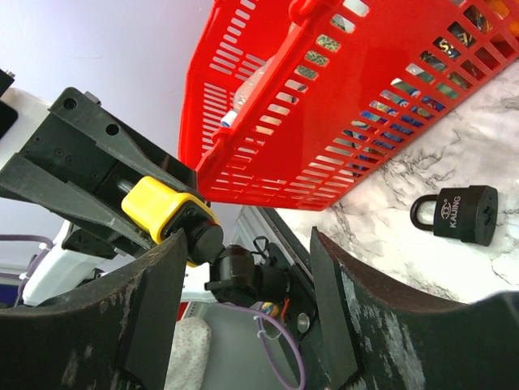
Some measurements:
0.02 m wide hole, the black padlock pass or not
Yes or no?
no
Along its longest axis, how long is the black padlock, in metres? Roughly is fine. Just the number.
0.08
